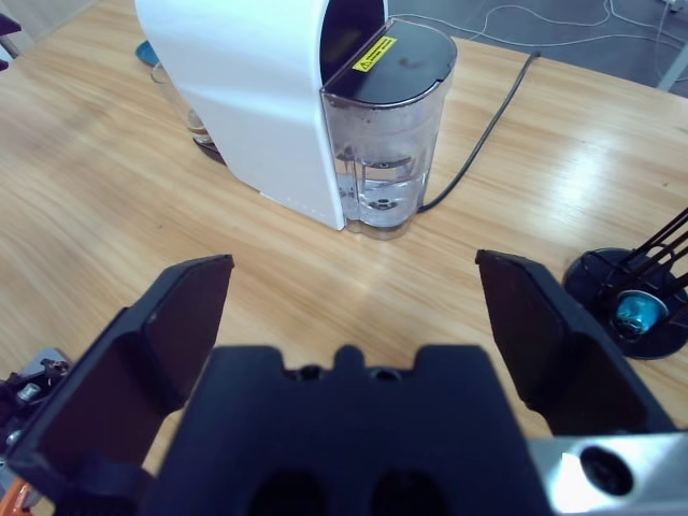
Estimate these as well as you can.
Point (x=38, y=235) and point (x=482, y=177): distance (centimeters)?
Roughly 57.4 centimeters in a straight line.
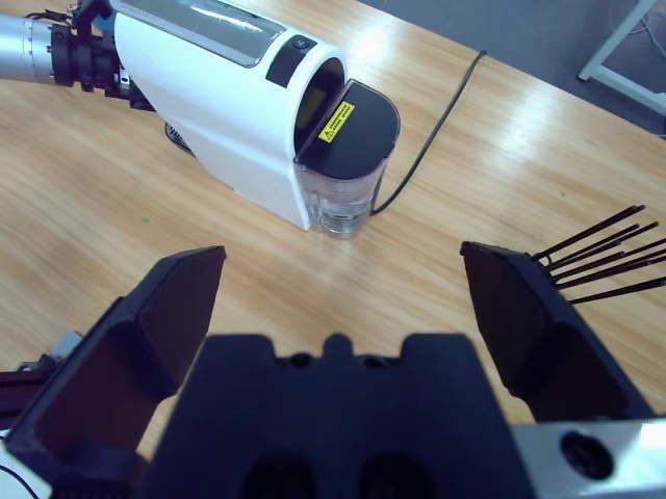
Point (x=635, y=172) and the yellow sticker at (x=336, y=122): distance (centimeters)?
Roughly 48.2 centimeters in a straight line.
